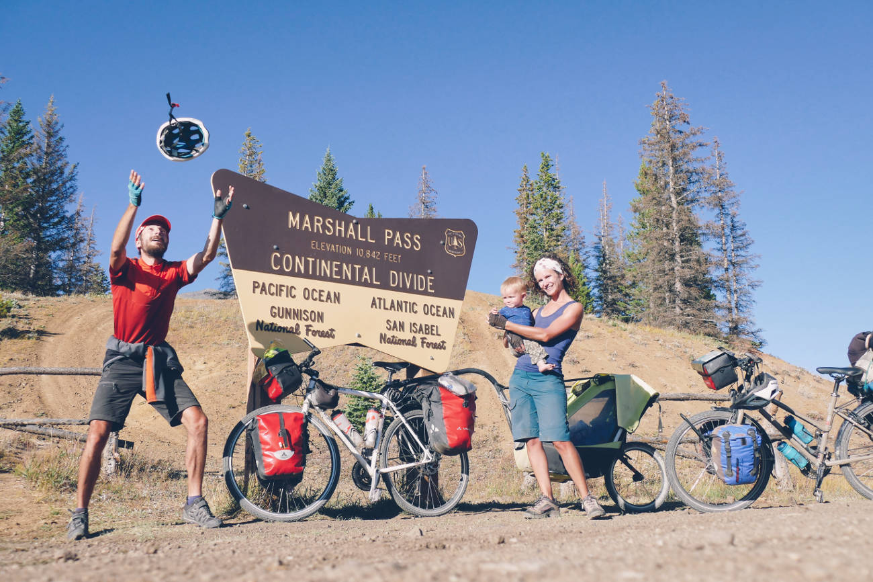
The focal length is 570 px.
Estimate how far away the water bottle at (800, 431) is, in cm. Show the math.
Edges: (785, 416), (810, 442)
True size ≈ 31.8 cm
Size in the image = √((810 - 785)² + (442 - 416)²) = 36 px
Distance from the camera = focal length × true size / size in the image = 570 × 31.8 / 36 = 503.5 cm
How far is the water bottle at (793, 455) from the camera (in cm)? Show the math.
Edges: (777, 442), (807, 467)
True size ≈ 33.3 cm
Size in the image = √((807 - 777)² + (467 - 442)²) = 39 px
Distance from the camera = focal length × true size / size in the image = 570 × 33.3 / 39 = 486.7 cm
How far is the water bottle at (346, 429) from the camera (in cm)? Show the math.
Edges: (333, 410), (362, 448)
True size ≈ 39.3 cm
Size in the image = √((362 - 333)² + (448 - 410)²) = 48 px
Distance from the camera = focal length × true size / size in the image = 570 × 39.3 / 48 = 466.7 cm
